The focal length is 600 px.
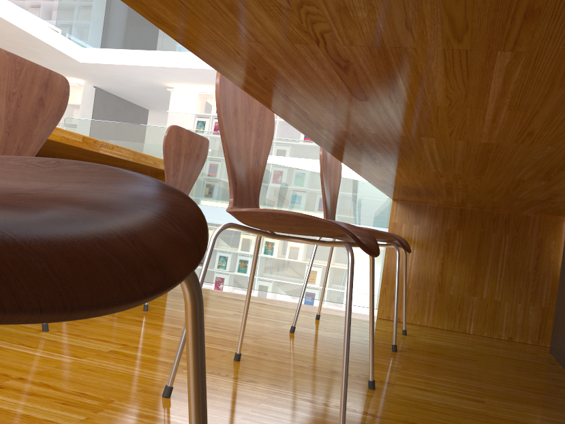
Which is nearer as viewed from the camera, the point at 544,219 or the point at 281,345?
the point at 281,345

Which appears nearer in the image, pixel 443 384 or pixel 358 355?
pixel 443 384

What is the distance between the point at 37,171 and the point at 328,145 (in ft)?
2.98

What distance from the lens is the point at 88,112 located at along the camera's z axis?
1038 cm

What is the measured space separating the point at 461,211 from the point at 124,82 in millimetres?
8103

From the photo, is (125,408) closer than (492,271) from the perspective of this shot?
Yes

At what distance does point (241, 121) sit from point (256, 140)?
100 millimetres

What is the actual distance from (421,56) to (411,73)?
6 cm

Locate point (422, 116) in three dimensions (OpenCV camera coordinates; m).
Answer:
(0.20, -0.14, 0.88)

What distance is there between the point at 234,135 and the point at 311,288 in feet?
5.65

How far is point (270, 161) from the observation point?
3.02 m

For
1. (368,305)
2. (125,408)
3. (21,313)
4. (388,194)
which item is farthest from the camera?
(368,305)

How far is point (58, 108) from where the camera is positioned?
1610mm

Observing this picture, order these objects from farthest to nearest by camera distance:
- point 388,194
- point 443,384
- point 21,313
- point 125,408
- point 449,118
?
point 388,194 > point 443,384 > point 125,408 > point 449,118 > point 21,313

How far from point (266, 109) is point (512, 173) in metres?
0.61

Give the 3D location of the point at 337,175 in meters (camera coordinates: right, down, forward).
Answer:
(0.22, -0.15, 2.47)

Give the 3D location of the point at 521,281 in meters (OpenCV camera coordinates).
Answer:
(1.04, 0.31, 2.66)

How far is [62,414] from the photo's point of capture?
3.38ft

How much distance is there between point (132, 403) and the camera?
44.9 inches

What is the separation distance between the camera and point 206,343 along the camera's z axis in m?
1.77

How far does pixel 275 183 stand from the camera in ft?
9.87

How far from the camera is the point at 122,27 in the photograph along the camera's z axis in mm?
8752

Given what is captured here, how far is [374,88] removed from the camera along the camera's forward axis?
29.7 inches
